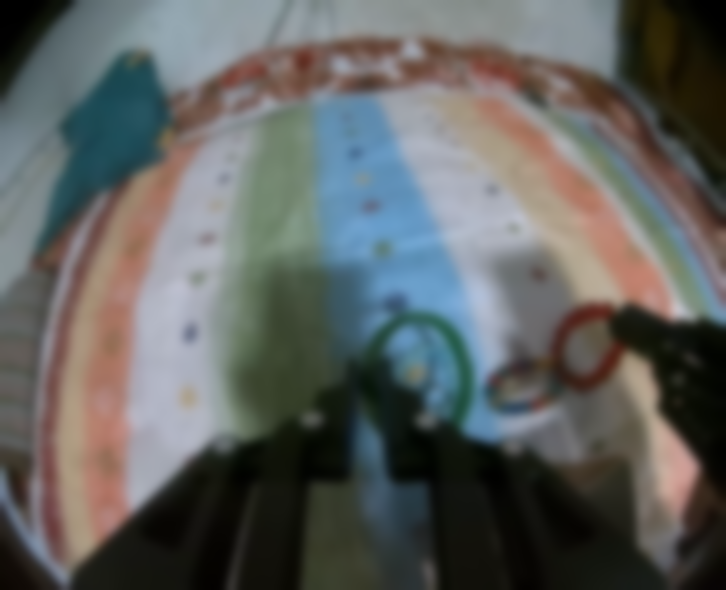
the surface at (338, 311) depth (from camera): 23.0 cm
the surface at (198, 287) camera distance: 24.2 cm
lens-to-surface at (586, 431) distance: 16.0 cm
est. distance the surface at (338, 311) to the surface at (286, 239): 9.8 cm
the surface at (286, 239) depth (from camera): 26.9 cm
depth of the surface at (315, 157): 33.8 cm
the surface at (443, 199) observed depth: 28.5 cm
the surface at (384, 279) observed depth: 24.2 cm
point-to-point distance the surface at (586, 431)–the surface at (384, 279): 22.7 cm
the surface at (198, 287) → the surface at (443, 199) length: 27.3 cm
